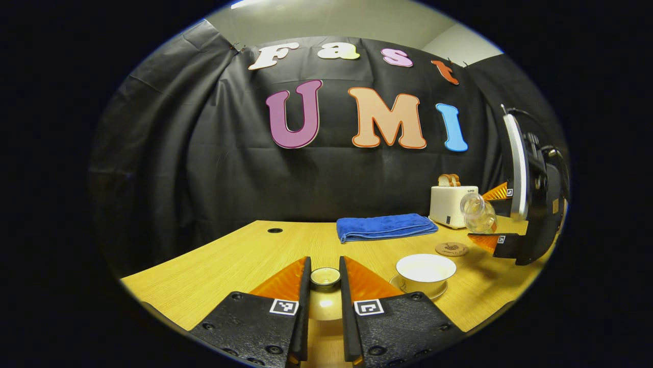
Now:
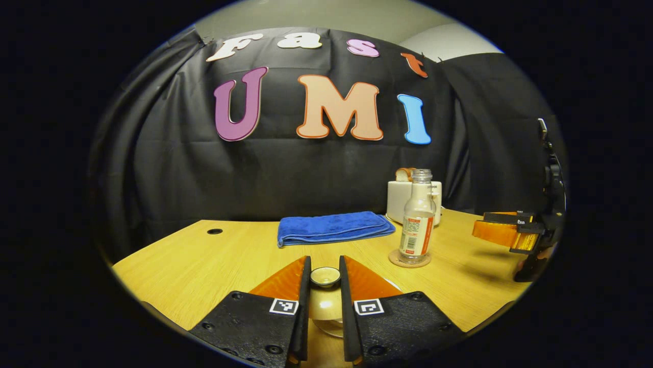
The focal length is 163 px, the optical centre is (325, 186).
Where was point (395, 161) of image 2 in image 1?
[437, 168]
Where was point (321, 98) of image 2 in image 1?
[371, 110]
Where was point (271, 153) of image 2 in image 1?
[328, 160]
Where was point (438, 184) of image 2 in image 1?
[475, 188]
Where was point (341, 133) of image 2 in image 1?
[390, 142]
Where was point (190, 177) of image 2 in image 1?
[246, 180]
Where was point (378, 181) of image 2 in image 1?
[423, 186]
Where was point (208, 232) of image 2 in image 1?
[268, 231]
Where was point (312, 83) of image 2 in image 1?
[361, 95]
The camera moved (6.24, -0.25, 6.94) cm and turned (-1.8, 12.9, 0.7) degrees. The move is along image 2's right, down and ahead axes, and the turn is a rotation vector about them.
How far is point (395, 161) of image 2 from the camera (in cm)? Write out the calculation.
In image 1: (437, 168)
Lens distortion: too large to triangulate
Depth: about 62.6 cm
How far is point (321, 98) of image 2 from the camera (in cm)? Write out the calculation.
In image 1: (371, 110)
Lens distortion: too large to triangulate
Depth: about 53.5 cm
